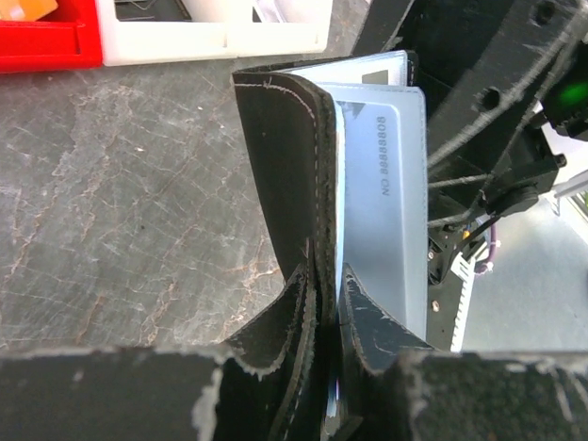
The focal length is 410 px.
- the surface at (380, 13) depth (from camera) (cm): 16.9
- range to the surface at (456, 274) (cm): 46.1
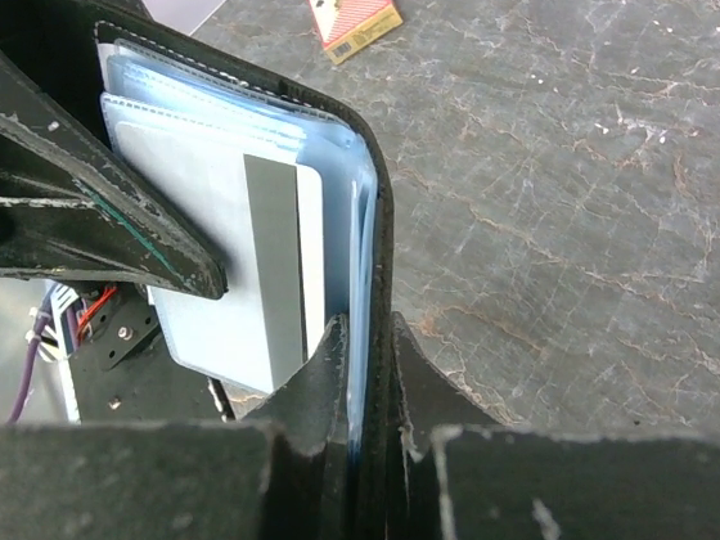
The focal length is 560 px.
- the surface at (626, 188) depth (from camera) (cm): 29.3
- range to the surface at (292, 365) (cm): 15.5
